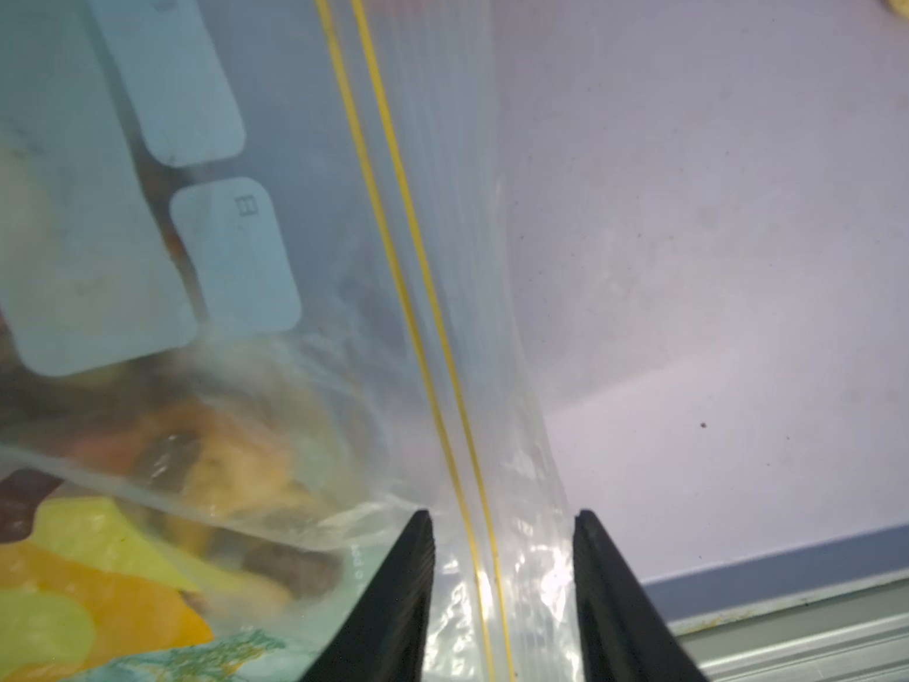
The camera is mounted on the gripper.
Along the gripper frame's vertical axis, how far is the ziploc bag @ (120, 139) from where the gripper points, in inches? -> 3.2 inches up
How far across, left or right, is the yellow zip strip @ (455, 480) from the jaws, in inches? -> 0.5 inches left
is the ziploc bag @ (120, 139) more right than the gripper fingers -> nope
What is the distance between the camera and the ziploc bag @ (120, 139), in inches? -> 3.3 inches
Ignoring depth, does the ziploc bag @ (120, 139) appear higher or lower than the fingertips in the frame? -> higher
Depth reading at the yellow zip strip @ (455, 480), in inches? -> 4.8 inches
